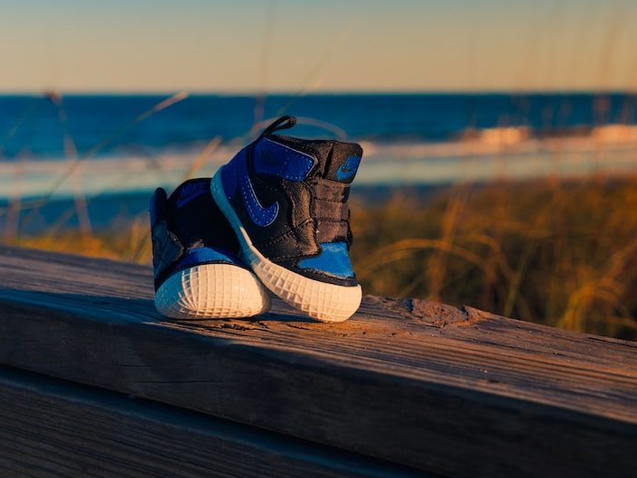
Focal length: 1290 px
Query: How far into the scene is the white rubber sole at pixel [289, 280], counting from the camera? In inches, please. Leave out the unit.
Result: 26.1
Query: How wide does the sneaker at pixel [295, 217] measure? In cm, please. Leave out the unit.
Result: 5.8
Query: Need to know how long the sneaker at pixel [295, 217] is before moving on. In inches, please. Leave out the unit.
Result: 4.1
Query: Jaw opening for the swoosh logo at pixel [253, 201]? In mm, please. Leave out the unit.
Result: 17
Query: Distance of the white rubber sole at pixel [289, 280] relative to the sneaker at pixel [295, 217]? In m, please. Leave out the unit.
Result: 0.033
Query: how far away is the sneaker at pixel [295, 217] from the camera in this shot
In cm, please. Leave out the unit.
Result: 66.3
